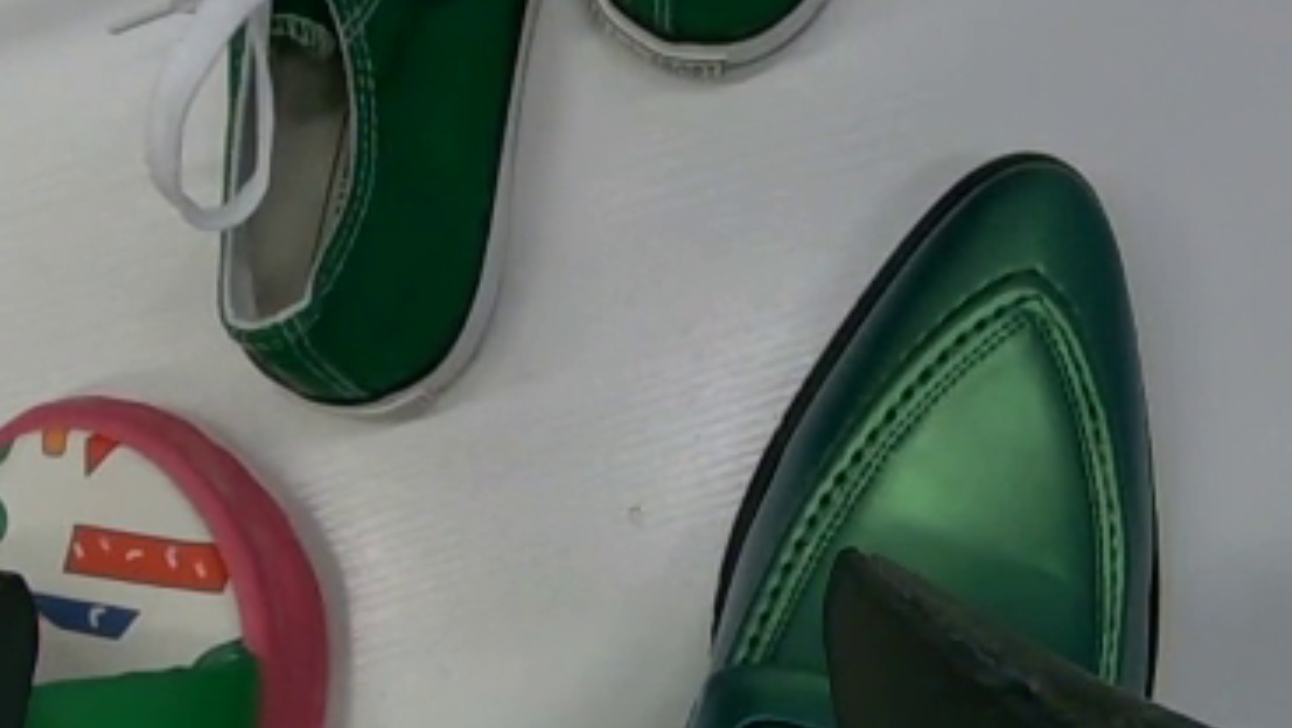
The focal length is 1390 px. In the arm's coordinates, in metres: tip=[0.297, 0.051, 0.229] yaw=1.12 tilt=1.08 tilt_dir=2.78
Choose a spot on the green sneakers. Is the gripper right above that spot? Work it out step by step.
Green sneakers: pixel (397, 22)
Going straight down, the gripper lands at: (587, 655)
Error right in the image ≈ -0.036 m
Error up in the image ≈ 0.145 m
Image right, in the arm's axes = (cos(yaw), sin(yaw)) = (cos(1.12), sin(1.12)) = (0.436, 0.900)
Image up, in the arm's axes = (-sin(yaw), cos(yaw)) = (-0.900, 0.436)
Move = error right × image right + error up × image up = -0.036 × (0.436, 0.900) + 0.145 × (-0.900, 0.436) = (-0.146, 0.031) m
New position = tip + move = (0.297, 0.051) + (-0.146, 0.031) = (0.151, 0.082) m
Length of the move = √((-0.146)² + 0.031²) = 0.149 m
Lined up (within 0.02 m)? 0.149 ≥ 0.02, so no
